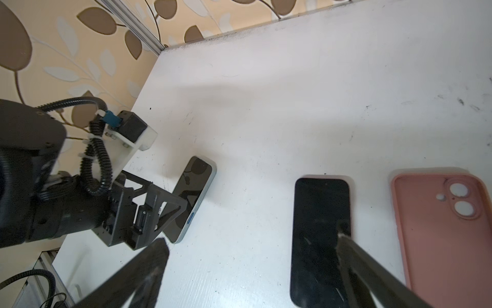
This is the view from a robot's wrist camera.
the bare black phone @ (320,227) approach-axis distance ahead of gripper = 3.8 inches
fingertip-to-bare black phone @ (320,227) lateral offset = 3.5 inches right
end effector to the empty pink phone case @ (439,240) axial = 2.3 inches
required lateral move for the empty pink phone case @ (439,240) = Right
